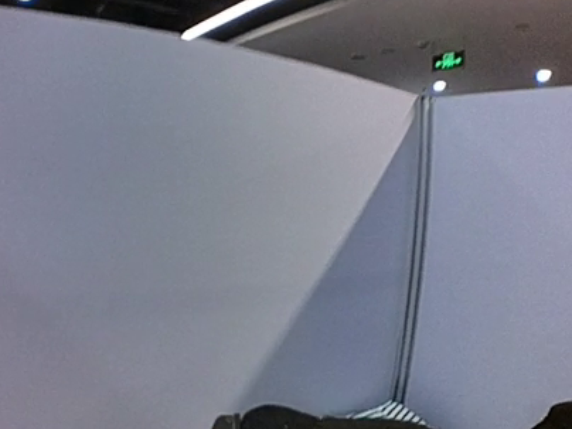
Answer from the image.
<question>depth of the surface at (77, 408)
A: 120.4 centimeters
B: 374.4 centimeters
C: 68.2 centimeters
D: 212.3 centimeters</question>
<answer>C</answer>
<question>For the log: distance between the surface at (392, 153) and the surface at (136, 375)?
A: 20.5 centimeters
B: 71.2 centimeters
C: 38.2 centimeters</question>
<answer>B</answer>
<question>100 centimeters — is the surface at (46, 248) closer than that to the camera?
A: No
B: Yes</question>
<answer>B</answer>
